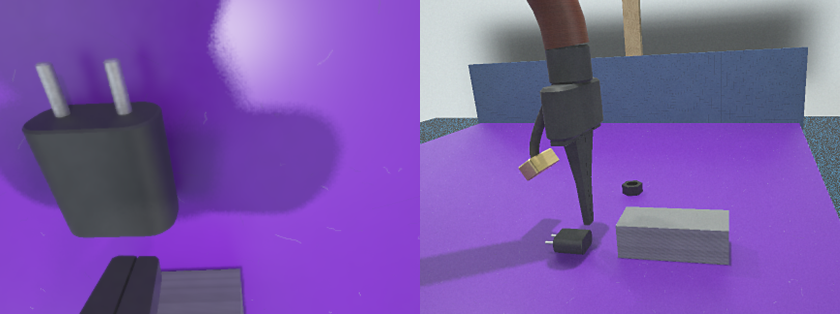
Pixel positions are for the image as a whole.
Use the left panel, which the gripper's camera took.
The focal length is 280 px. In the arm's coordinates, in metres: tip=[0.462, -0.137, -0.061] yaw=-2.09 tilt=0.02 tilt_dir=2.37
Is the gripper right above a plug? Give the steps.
Plug: pixel (105, 159)
Going straight down, the gripper lands at: (161, 198)
Offset right in the image ≈ -0.008 m
Offset up in the image ≈ 0.031 m
Image right, in the arm's axes = (cos(yaw), sin(yaw)) = (cos(-2.09), sin(-2.09)) = (-0.496, -0.868)
Image up, in the arm's axes = (-sin(yaw), cos(yaw)) = (0.868, -0.496)
Move = offset right * image right + offset up * image up = -0.008 * (-0.496, -0.868) + 0.031 * (0.868, -0.496) = (0.031, -0.008) m
Target = tip + move = (0.462, -0.137) + (0.031, -0.008) = (0.493, -0.145) m
Length of the move = sqrt(0.031^2 + (-0.008)^2) = 0.032 m
Lined up (within 0.02 m)? 0.032 >= 0.02, so no
